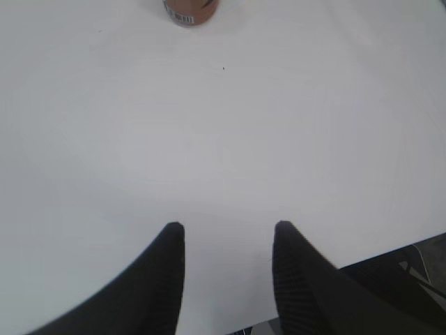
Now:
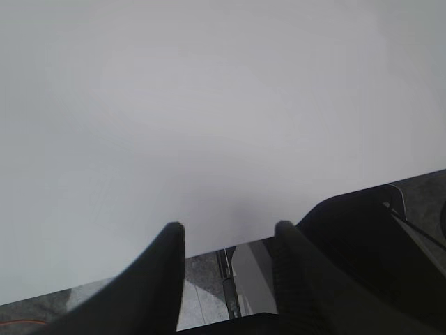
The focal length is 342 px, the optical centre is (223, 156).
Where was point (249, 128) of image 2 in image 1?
[252, 206]
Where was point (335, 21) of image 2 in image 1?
[322, 104]
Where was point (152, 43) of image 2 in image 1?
[159, 136]
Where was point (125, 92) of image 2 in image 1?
[135, 181]
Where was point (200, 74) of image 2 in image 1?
[203, 159]
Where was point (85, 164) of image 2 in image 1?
[97, 252]
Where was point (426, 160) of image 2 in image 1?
[428, 226]
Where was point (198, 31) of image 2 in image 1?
[199, 122]
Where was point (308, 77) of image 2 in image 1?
[303, 154]
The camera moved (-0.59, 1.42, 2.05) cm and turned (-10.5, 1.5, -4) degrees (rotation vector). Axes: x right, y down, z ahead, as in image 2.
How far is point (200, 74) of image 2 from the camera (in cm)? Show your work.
Same point in image 1: (203, 159)
Lens distortion: small
Without the rotation = (203, 159) rotated by (10.5, -1.5, 4) degrees = (196, 94)
Shift in y = 94 - 74 = 20 px
Pixels from centre = 94 - 156 = -62 px
Depth = (focal length * move down - pixels from centre * move ahead) / shift = (342 * 1.42 - (-62) * 2.05) / 20 = (485.64 - (-127.1)) / 20 = 612.74 / 20 = 30.6 cm
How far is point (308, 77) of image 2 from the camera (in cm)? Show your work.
Same point in image 1: (303, 154)
Lens distortion: small
Without the rotation = (303, 154) rotated by (10.5, -1.5, 4) degrees = (297, 96)
Shift in y = 96 - 77 = 19 px
Pixels from centre = 96 - 156 = -60 px
Depth = (focal length * move down - pixels from centre * move ahead) / shift = (342 * 1.42 - (-60) * 2.05) / 19 = (485.64 - (-123)) / 19 = 608.64 / 19 = 32.0 cm
